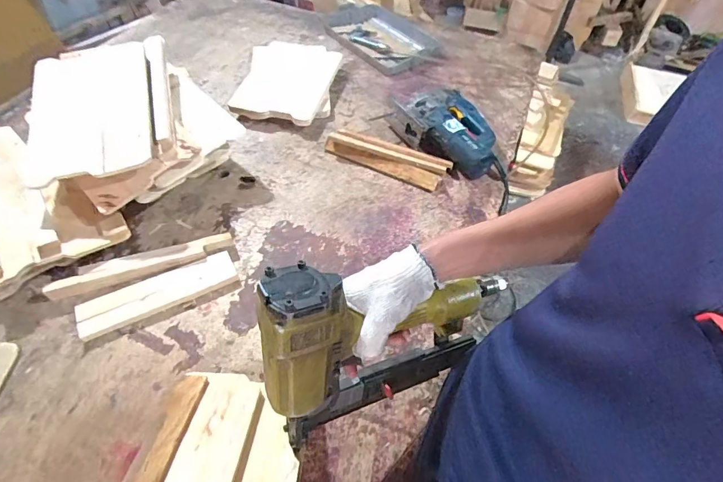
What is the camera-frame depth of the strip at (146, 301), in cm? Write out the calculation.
Edges: (75, 326), (235, 265)
True size across the line of sight: about 26.9 cm
Apparent size = sqrt((235 - 75)^2 + (326 - 265)^2) = 171 px
Focal length: about 420 px
Distance from the camera = focal length * true size / apparent size = 420 * 26.9 / 171 = 66.1 cm
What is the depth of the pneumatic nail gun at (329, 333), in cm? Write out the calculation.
Edges: (271, 408), (506, 281)
True size across the line of sight: about 31.0 cm
Apparent size = sqrt((506 - 271)^2 + (408 - 281)^2) = 267 px
Distance from the camera = focal length * true size / apparent size = 420 * 31.0 / 267 = 48.8 cm
